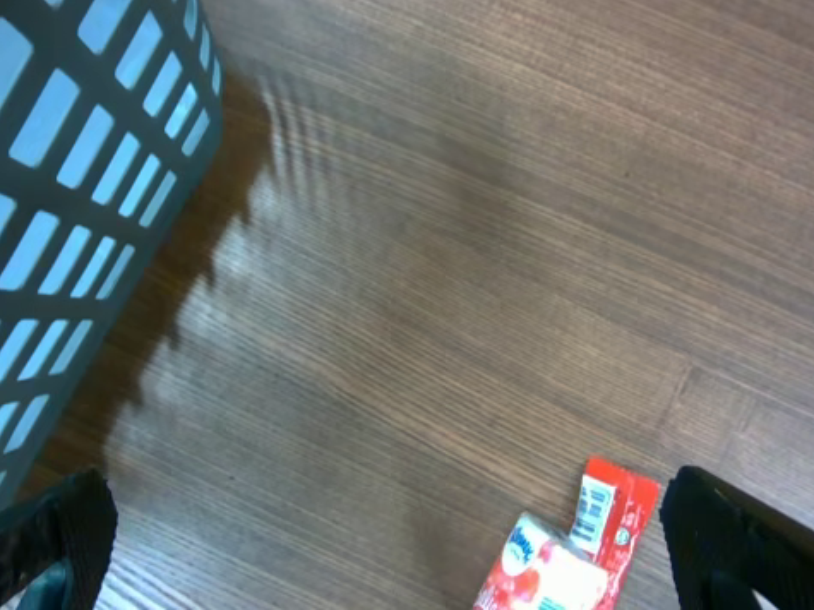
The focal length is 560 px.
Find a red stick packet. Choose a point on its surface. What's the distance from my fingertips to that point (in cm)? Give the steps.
Where the fingertips would meet: pixel (386, 500), depth ~ 9.5 cm
Red stick packet: pixel (617, 504), depth ~ 26.9 cm
Ahead = object depth - fingertip depth = 26.9 - 9.5 = 17.4 cm
Right of the fingertips ~ 11.1 cm
Down from the fingertips ~ 6.4 cm
Distance = sqrt(ahead**2 + right**2 + down**2) = sqrt(17.4**2 + 11.1**2 + 6.4**2) = 21.6 cm
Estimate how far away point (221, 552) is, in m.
0.28
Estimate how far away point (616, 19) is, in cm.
30.2
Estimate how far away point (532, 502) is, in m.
0.28
